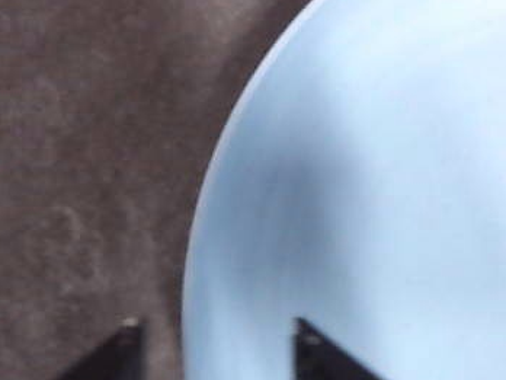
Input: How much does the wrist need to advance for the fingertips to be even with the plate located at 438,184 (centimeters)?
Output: 4.9 cm
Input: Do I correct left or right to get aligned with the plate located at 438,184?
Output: right
